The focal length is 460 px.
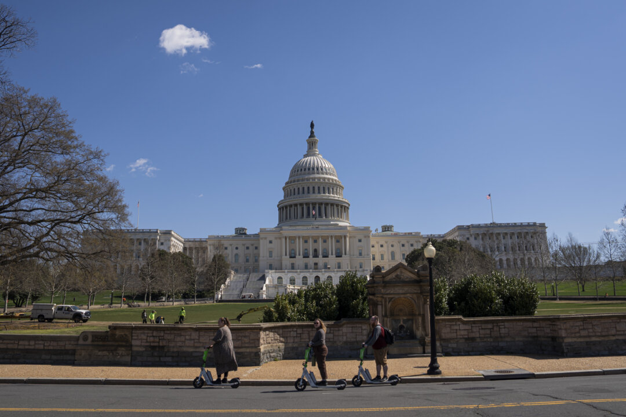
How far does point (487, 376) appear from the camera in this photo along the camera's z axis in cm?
1364

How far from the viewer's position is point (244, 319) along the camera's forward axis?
117ft

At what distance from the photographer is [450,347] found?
1850cm

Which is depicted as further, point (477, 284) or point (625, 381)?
point (477, 284)

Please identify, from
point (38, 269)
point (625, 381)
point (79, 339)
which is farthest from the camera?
point (38, 269)

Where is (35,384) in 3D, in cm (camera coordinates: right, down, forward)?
(-824, 523, 1354)

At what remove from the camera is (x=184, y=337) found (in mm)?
16484

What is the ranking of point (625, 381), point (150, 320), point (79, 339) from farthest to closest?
1. point (150, 320)
2. point (79, 339)
3. point (625, 381)

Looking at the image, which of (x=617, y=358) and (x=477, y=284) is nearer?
(x=617, y=358)

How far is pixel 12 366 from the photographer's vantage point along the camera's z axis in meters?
15.9

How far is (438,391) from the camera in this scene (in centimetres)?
1151

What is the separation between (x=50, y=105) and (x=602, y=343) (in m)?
30.1

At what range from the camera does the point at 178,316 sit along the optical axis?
43.8 meters

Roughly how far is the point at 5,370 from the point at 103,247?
1454cm

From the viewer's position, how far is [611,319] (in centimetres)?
1772

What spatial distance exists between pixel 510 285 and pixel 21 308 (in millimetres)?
64655

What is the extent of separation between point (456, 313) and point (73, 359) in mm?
18659

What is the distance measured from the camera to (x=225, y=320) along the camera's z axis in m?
12.9

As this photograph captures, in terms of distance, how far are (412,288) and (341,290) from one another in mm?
6622

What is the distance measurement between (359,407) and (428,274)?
10152 millimetres

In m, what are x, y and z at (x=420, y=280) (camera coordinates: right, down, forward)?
(4.46, 2.97, 18.92)

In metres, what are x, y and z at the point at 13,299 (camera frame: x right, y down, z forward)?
(-45.33, 13.71, 69.00)

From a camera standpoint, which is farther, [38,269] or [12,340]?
[38,269]
